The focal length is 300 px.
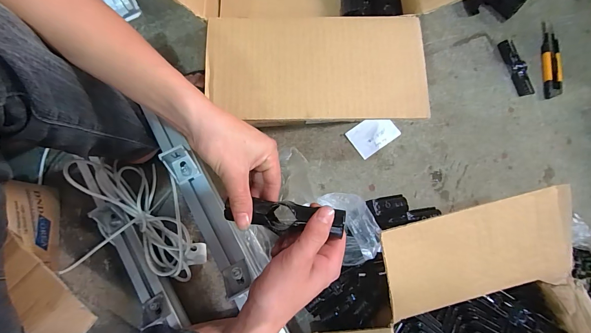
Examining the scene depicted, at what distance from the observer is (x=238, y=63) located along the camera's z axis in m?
0.354

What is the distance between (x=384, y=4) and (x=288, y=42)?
0.190 meters

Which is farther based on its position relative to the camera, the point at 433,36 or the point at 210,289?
the point at 433,36

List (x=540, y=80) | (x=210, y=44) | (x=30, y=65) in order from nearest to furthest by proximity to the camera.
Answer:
1. (x=30, y=65)
2. (x=210, y=44)
3. (x=540, y=80)

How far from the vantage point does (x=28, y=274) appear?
1.434 feet

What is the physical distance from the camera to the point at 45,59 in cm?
25.8

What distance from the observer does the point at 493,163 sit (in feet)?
1.986

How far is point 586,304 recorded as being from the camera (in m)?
0.422

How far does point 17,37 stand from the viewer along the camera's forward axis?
23.3 cm

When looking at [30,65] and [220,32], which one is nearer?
[30,65]

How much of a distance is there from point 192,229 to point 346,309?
0.316 m

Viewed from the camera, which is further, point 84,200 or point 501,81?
point 501,81

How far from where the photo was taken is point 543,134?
0.620 metres

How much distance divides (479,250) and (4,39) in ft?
1.757

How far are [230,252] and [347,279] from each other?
8.66 inches

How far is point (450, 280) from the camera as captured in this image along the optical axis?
0.403 metres

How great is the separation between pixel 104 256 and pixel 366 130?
1.859ft

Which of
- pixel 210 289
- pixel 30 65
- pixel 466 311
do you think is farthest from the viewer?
pixel 210 289

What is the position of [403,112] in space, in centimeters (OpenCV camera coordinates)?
(12.4, -6.2, 34.4)

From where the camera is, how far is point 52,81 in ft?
0.872

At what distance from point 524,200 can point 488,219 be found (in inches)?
2.18

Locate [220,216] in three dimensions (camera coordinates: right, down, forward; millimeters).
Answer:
(-109, 73, 436)

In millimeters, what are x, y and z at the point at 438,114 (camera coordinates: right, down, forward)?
(305, -112, 637)
